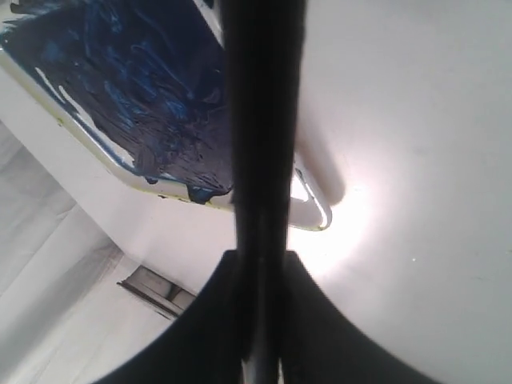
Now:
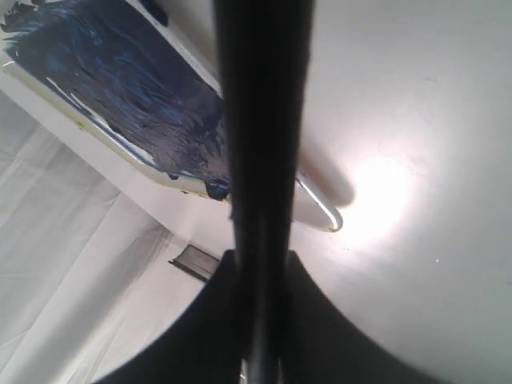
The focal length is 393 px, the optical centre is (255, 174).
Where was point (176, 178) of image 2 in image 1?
[155, 182]
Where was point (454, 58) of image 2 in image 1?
[470, 50]
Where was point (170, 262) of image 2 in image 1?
[119, 283]
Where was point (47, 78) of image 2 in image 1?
[36, 68]
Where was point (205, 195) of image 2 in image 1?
[185, 199]
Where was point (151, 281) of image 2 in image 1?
[95, 304]
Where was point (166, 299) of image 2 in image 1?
[108, 326]
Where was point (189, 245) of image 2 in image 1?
[140, 266]
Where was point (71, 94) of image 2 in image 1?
[60, 86]
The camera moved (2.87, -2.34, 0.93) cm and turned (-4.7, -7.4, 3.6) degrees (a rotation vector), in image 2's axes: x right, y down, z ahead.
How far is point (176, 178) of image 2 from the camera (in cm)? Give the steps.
Same point in image 1: (155, 182)
Lens distortion: small
With the camera's turn undone = (155, 182) rotated by (4.7, 7.4, -3.6) degrees = (207, 154)
Parallax in x = 207 - 176 = 31 px
Pixels from centre = 207 - 255 = -48 px
Depth = (focal length · move right - pixels from centre · move ahead) / parallax = (393 · 2.87 - (-48) · 0.93) / 31 = (1127.91 - (-44.64)) / 31 = 1172.55 / 31 = 37.8 cm
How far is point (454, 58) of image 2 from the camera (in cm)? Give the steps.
Same point in image 1: (470, 50)
Lens distortion: small
With the camera's turn undone = (470, 50) rotated by (4.7, 7.4, -3.6) degrees = (540, -16)
Parallax in x = 540 - 454 = 86 px
Pixels from centre = 540 - 255 = 285 px
Depth = (focal length · move right - pixels from centre · move ahead) / parallax = (393 · 2.87 - 285 · 0.93) / 86 = (1127.91 - 265.05) / 86 = 862.86 / 86 = 10.0 cm
